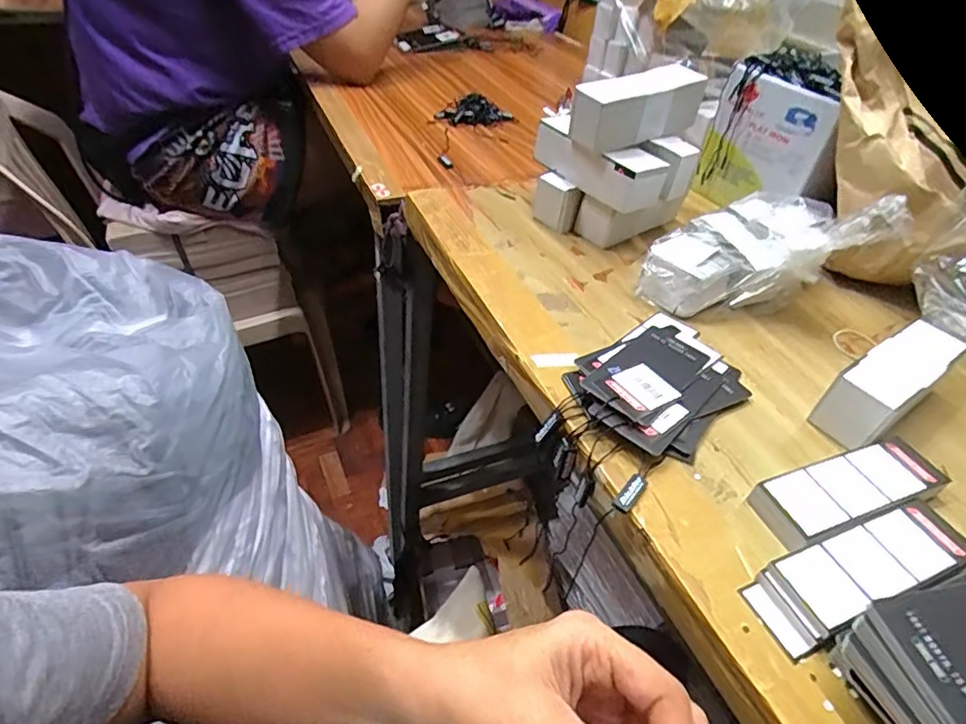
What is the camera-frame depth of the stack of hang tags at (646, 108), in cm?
48.8
